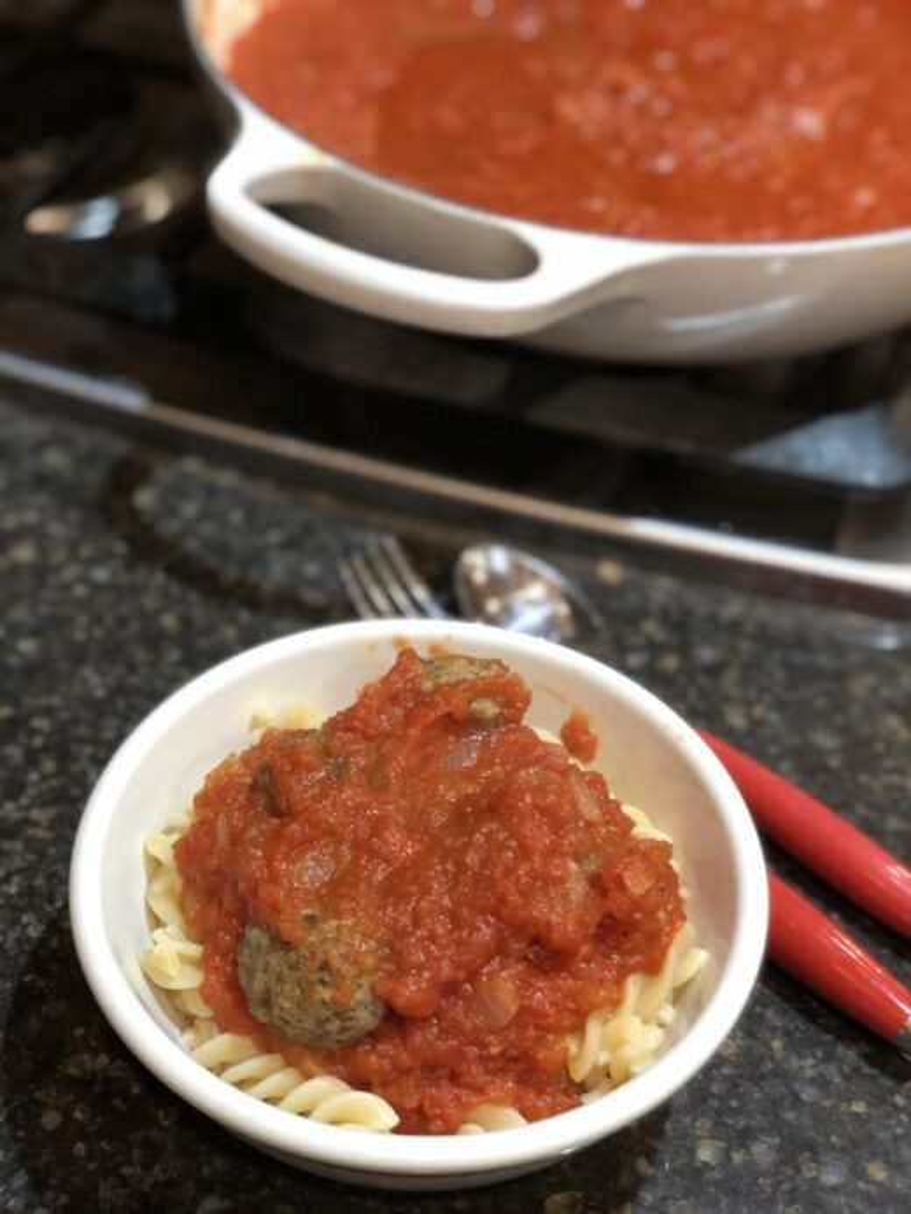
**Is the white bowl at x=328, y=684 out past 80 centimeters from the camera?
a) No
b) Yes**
a)

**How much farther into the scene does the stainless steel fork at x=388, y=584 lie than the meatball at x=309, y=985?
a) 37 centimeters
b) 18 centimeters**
b)

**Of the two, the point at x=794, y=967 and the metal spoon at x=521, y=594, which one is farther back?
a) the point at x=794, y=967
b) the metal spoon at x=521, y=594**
b)

